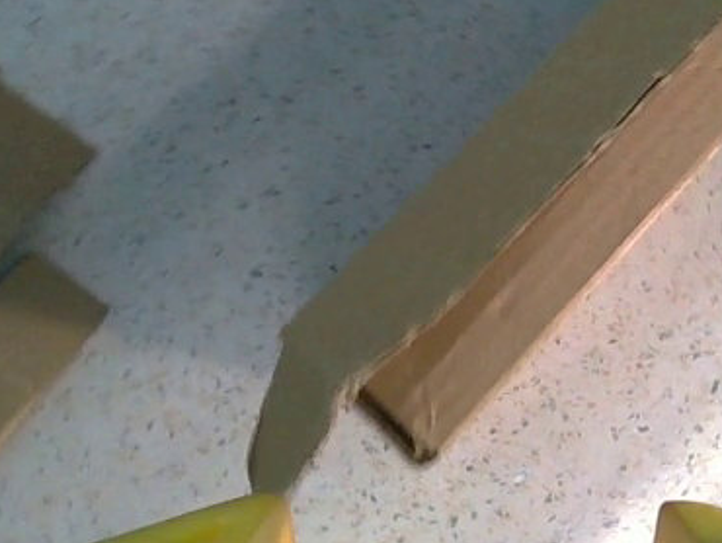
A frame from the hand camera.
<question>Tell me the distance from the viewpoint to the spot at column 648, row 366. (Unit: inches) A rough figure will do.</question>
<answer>roughly 11 in</answer>
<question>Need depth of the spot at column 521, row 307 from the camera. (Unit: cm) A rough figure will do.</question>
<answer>roughly 15 cm</answer>
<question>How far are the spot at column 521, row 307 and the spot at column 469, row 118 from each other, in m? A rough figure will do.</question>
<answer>roughly 0.16 m</answer>
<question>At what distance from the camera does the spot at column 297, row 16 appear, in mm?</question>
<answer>roughly 302 mm</answer>
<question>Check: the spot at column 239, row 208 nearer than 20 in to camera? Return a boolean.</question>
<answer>true</answer>
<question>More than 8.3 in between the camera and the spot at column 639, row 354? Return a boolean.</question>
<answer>true</answer>
